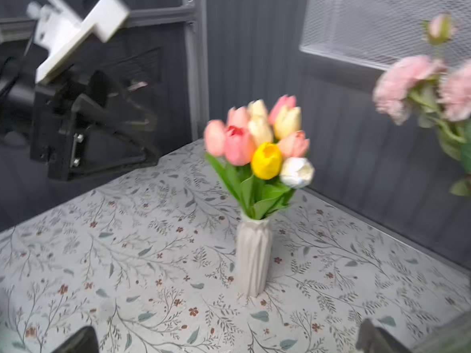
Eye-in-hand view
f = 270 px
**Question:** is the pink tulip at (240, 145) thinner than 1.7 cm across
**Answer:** No

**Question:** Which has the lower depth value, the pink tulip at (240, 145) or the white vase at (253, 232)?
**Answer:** pink tulip

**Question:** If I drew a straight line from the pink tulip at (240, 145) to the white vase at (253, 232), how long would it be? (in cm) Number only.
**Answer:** 16.3

